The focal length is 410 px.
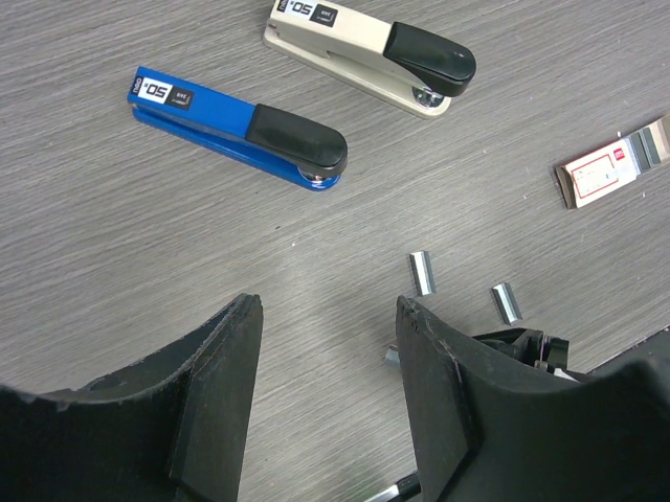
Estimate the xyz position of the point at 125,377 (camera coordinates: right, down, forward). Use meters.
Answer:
(-0.039, 0.023, 0.076)

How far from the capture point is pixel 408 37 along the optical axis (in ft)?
0.89

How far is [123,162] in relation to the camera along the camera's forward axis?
0.943 feet

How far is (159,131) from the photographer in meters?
0.29

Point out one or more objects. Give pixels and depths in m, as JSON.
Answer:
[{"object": "blue stapler", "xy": [239, 128], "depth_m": 0.255}, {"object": "pink-and-white box", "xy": [618, 165], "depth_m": 0.359}]

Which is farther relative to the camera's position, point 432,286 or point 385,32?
point 432,286

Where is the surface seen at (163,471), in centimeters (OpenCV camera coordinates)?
(-2.8, 3.6, 6.6)

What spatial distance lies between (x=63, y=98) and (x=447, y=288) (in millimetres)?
317

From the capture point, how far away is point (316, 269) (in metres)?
0.32

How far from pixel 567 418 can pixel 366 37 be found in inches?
11.00

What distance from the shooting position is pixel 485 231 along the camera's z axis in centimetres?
34.7

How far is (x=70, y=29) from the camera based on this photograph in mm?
278

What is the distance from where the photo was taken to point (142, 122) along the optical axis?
288 mm

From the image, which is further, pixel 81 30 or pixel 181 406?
pixel 81 30

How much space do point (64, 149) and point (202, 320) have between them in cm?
15.2

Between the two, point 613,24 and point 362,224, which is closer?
point 362,224

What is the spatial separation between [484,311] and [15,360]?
0.35 meters

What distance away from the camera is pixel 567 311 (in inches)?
14.46
